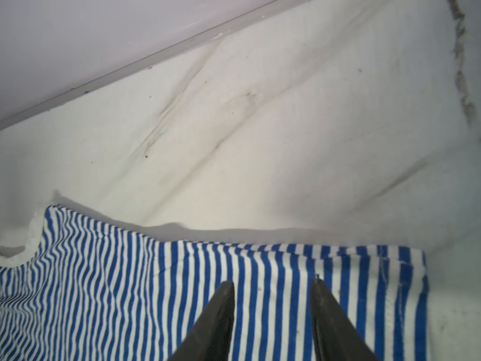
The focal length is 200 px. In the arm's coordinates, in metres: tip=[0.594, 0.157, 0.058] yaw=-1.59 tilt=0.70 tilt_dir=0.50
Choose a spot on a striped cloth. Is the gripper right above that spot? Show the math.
Striped cloth: at (109, 294)
Spot straight below the gripper: (291, 271)
Gap right in the image: about -0.173 m
Gap up in the image: about -0.039 m
Image right, in the arm's axes = (cos(yaw), sin(yaw)) = (cos(-1.59), sin(-1.59)) = (-0.019, -1.000)
Image up, in the arm's axes = (-sin(yaw), cos(yaw)) = (1.000, -0.019)
Move = gap right * image right + gap up * image up = -0.173 * (-0.019, -1.000) + (-0.039) * (1.000, -0.019) = (-0.036, 0.174) m
New position = tip + move = (0.594, 0.157) + (-0.036, 0.174) = (0.558, 0.331) m
Length of the move = sqrt((-0.036)^2 + 0.174^2) = 0.178 m
Lined up (within 0.02 m)? 0.178 >= 0.02, so no
